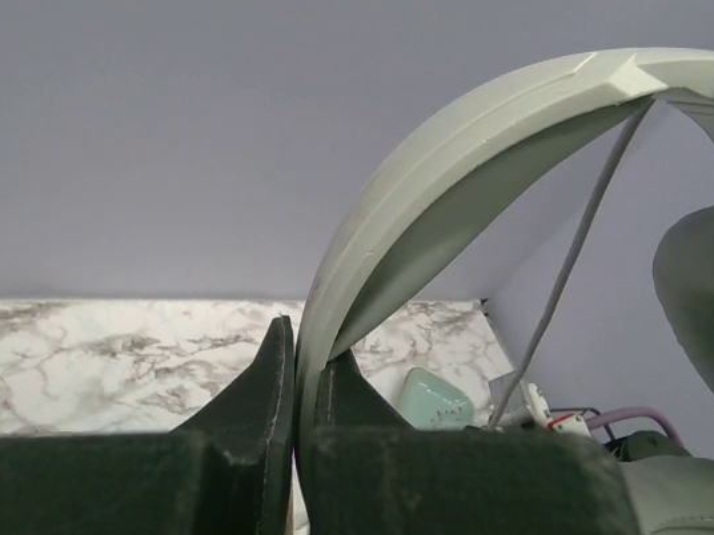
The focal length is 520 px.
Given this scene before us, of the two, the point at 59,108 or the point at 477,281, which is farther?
the point at 477,281

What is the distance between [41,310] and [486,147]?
0.765m

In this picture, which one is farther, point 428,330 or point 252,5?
point 428,330

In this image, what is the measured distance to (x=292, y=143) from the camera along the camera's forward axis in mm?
657

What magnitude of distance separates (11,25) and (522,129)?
0.526 metres

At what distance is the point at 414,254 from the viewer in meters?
0.115

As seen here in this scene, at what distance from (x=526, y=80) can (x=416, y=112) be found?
602 millimetres

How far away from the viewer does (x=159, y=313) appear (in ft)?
2.567

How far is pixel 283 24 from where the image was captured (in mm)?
534

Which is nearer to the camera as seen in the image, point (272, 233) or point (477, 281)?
point (272, 233)

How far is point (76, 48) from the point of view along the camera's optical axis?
1.594ft

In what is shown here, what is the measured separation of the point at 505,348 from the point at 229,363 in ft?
1.920

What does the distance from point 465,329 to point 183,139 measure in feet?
2.245

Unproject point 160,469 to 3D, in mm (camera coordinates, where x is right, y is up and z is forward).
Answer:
(-13, -13, 33)

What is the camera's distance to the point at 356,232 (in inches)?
4.31

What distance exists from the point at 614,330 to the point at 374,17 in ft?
2.234

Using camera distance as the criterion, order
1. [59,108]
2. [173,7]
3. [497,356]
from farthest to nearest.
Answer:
[497,356] → [59,108] → [173,7]

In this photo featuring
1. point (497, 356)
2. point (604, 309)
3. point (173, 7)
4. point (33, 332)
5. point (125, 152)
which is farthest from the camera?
point (497, 356)

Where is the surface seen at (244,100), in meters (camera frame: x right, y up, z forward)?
(-0.127, 0.189, 0.587)

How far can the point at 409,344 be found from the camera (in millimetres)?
970

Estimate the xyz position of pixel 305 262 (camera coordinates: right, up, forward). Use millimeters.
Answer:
(-84, 7, 854)

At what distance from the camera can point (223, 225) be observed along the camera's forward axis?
730 mm

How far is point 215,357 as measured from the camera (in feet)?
2.546
